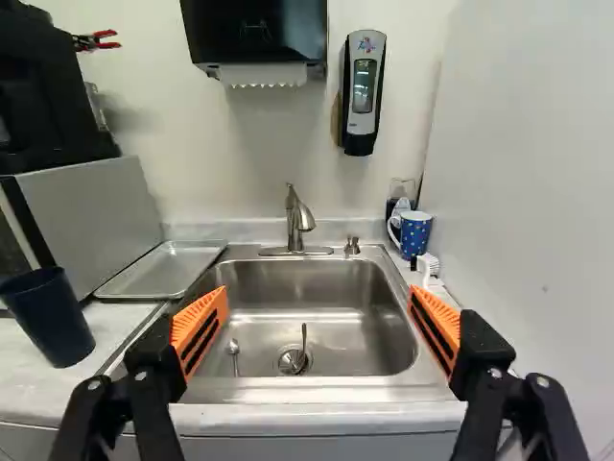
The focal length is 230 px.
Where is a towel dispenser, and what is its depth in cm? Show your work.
Position in the image: (256, 33)
Edge pixels: (187, 43), (325, 43)
Apparent size = 325 − 187 = 138 px
Physical size ≈ 28.9 cm
Depth = focal length × physical size ÷ apparent size = 230 × 28.9 ÷ 138 = 48.2 cm
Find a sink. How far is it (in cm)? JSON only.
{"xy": [307, 394], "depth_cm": 36.4}
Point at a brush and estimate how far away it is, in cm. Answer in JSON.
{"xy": [431, 268], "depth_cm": 62.4}
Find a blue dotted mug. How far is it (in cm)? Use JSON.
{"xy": [413, 235], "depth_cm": 68.2}
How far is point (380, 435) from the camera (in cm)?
34.8
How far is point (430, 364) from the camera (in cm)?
40.6
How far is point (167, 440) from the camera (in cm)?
8.1
